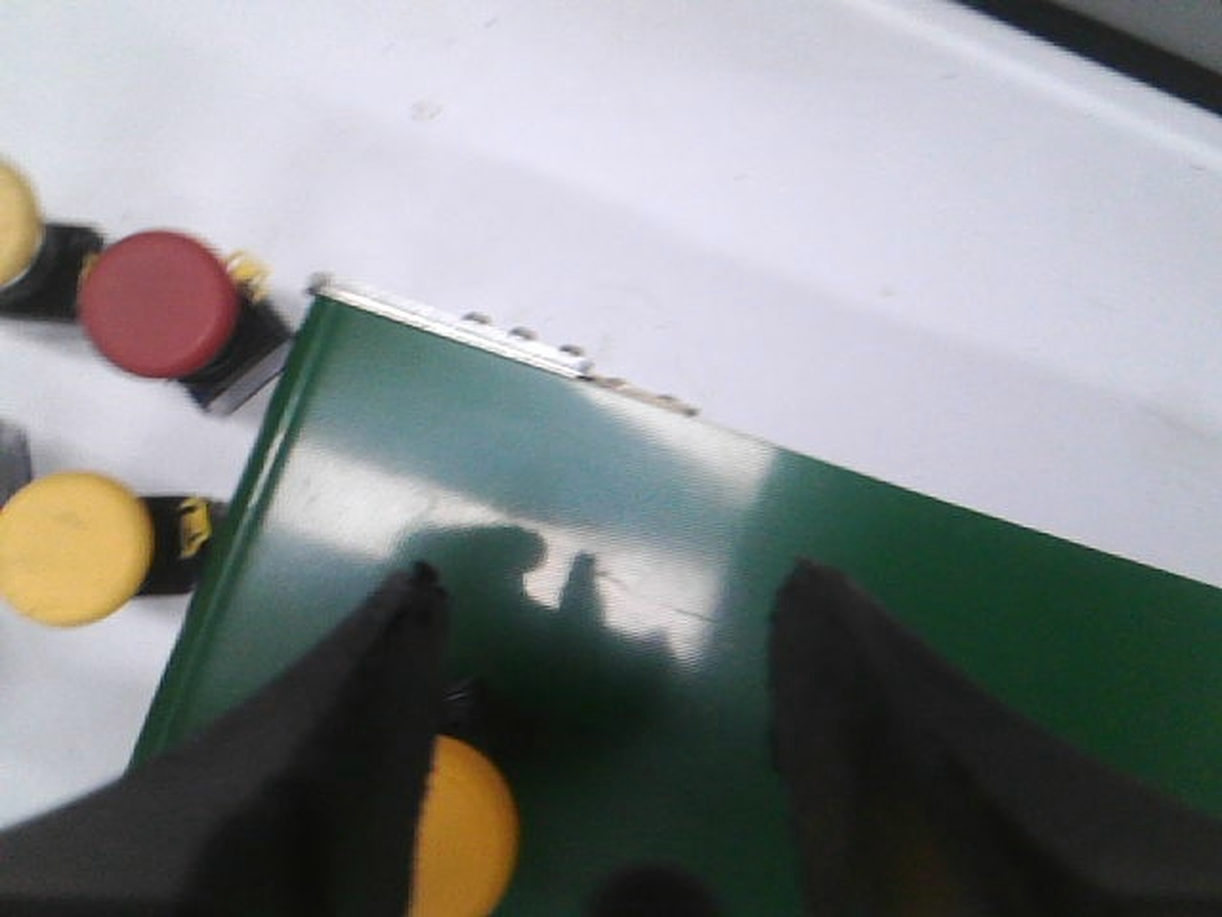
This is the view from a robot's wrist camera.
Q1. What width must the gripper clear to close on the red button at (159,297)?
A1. Somewhere near 1.5 in.

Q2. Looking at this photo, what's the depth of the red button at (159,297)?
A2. Roughly 9.4 in.

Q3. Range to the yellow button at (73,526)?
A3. Roughly 9.1 in.

